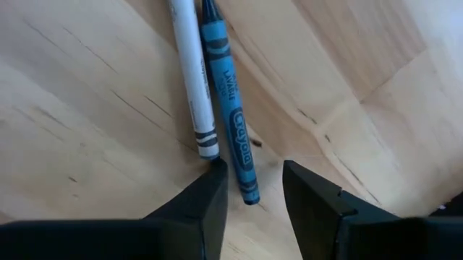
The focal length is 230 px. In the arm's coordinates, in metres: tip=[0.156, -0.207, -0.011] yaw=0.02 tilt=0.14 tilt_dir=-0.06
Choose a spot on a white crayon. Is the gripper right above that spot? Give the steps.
White crayon: pixel (187, 48)
Spot straight below the gripper: (257, 166)
Offset right in the picture: about -0.029 m
Offset up in the picture: about 0.054 m
Picture right, in the arm's axes = (cos(yaw), sin(yaw)) = (cos(0.02), sin(0.02)) = (1.000, 0.020)
Picture up, in the arm's axes = (-sin(yaw), cos(yaw)) = (-0.020, 1.000)
Move = offset right * picture right + offset up * picture up = -0.029 * (1.000, 0.020) + 0.054 * (-0.020, 1.000) = (-0.030, 0.053) m
Target = tip + move = (0.156, -0.207) + (-0.030, 0.053) = (0.126, -0.154) m
Length of the move = sqrt((-0.030)^2 + 0.053^2) = 0.061 m
Lined up (within 0.02 m)? 0.061 >= 0.02, so no
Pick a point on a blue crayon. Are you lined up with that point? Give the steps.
Blue crayon: pixel (213, 28)
Spot straight below the gripper: (257, 166)
Offset right in the picture: about -0.020 m
Offset up in the picture: about 0.059 m
Picture right, in the arm's axes = (cos(yaw), sin(yaw)) = (cos(0.02), sin(0.02)) = (1.000, 0.020)
Picture up, in the arm's axes = (-sin(yaw), cos(yaw)) = (-0.020, 1.000)
Move = offset right * picture right + offset up * picture up = -0.020 * (1.000, 0.020) + 0.059 * (-0.020, 1.000) = (-0.021, 0.059) m
Target = tip + move = (0.156, -0.207) + (-0.021, 0.059) = (0.135, -0.148) m
Length of the move = sqrt((-0.021)^2 + 0.059^2) = 0.063 m
Lined up (within 0.02 m)? 0.063 >= 0.02, so no
